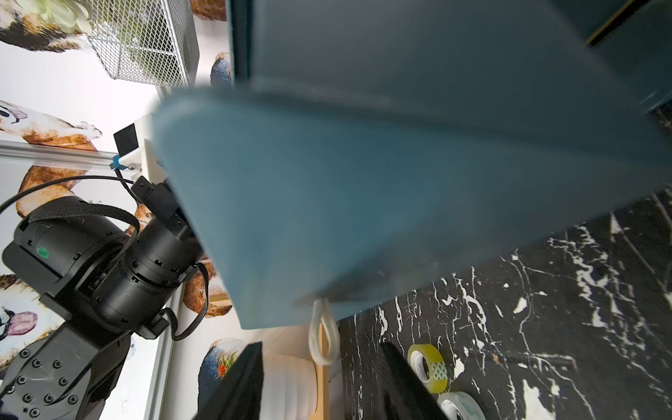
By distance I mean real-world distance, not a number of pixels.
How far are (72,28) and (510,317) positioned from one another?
1.756 ft

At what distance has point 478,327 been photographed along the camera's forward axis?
0.821 ft

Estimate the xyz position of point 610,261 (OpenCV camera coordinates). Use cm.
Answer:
(17.0, 3.0, 16.6)

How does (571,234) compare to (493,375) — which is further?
(493,375)

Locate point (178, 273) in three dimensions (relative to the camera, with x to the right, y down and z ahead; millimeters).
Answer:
(-148, 55, 222)

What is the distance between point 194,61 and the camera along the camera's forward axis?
0.380 m

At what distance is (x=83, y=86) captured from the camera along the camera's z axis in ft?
1.600

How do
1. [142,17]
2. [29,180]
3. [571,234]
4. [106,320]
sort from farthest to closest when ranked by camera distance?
[29,180], [142,17], [106,320], [571,234]

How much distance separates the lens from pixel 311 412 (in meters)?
0.494

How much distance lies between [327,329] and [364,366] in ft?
1.489

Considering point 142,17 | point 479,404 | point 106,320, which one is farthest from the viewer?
point 142,17

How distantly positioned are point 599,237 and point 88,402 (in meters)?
0.408

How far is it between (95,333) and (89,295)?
3.3 centimetres

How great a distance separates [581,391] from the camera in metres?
0.173

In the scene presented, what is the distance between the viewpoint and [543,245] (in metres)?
0.201

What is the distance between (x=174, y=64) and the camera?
1.098ft

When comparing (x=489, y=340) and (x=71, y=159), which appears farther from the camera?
(x=71, y=159)

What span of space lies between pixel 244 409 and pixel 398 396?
4.4cm

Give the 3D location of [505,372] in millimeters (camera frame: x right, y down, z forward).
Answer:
(145, 130, 220)

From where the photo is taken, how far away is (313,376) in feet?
1.680

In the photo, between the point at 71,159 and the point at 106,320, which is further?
the point at 71,159

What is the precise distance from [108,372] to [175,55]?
35.4 centimetres

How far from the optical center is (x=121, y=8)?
0.279m
